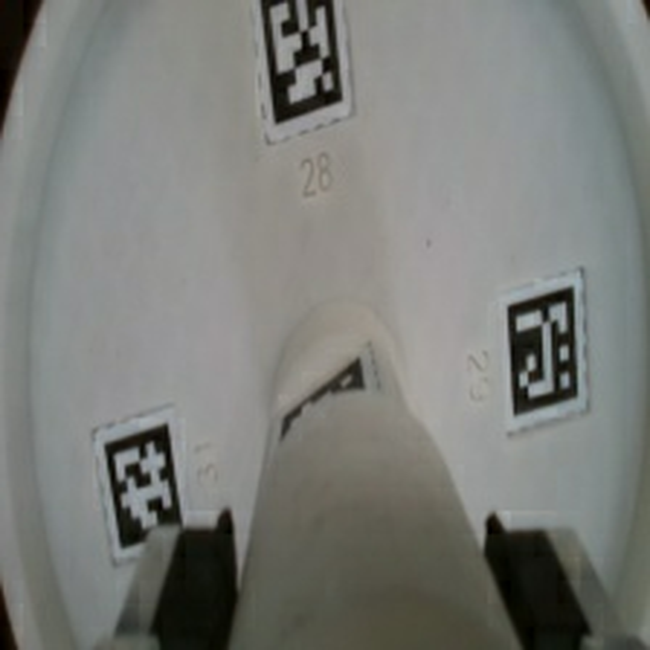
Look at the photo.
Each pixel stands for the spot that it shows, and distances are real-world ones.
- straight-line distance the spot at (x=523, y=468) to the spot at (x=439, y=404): 0.03m.
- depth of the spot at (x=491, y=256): 0.14m.
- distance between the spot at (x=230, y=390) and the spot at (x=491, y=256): 0.08m.
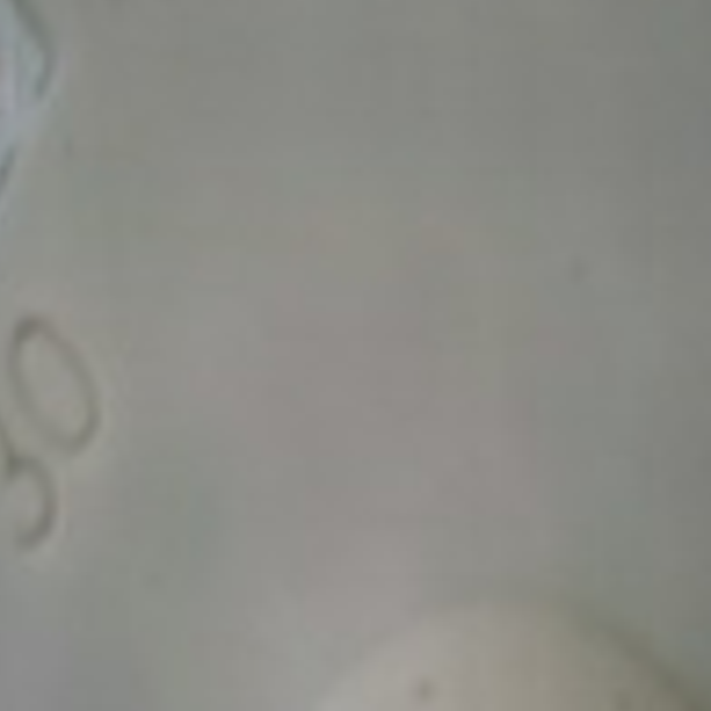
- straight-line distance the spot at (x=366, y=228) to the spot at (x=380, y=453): 0.01m.
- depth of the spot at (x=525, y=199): 0.08m.
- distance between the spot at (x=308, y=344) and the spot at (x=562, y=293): 0.02m.
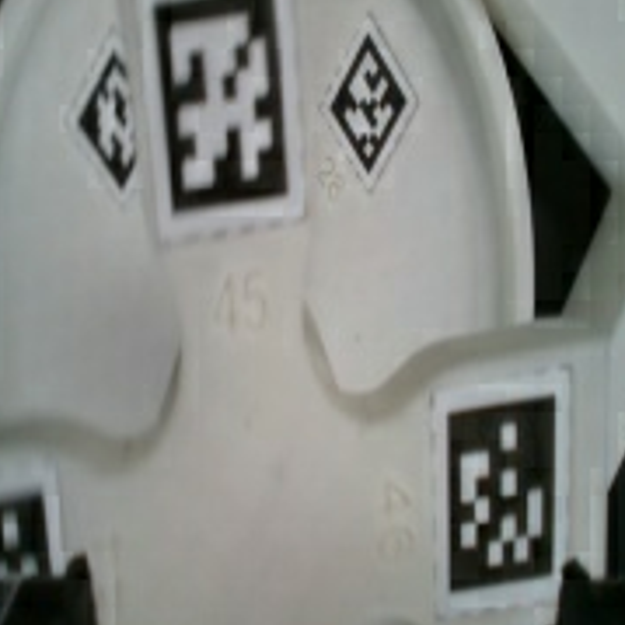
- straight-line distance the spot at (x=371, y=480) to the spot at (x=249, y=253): 0.03m.
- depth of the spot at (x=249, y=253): 0.09m.
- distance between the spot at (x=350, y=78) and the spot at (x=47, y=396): 0.13m.
